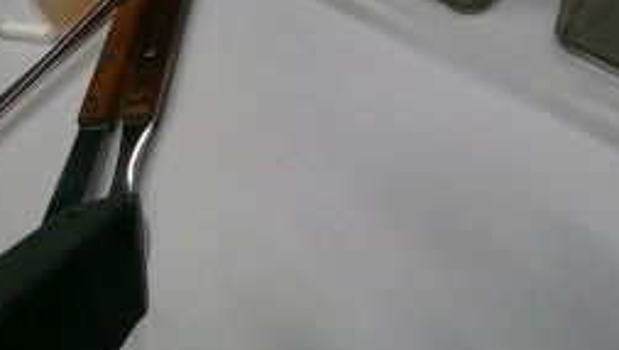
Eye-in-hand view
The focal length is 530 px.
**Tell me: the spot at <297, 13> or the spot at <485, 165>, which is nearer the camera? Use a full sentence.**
Comparing how far the spot at <297, 13> and the spot at <485, 165> are from the camera, the nearer is the spot at <485, 165>.

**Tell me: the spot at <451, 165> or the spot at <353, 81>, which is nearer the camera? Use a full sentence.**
Comparing how far the spot at <451, 165> and the spot at <353, 81> are from the camera, the nearer is the spot at <451, 165>.

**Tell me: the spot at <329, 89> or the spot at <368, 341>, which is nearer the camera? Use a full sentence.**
Comparing how far the spot at <329, 89> and the spot at <368, 341> are from the camera, the nearer is the spot at <368, 341>.

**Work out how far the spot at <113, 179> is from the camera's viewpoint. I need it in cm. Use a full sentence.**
The depth of the spot at <113, 179> is 19.5 centimetres.

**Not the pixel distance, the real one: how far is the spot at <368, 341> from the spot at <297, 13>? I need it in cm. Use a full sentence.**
The segment joining the spot at <368, 341> and the spot at <297, 13> has a length of 15.9 centimetres.

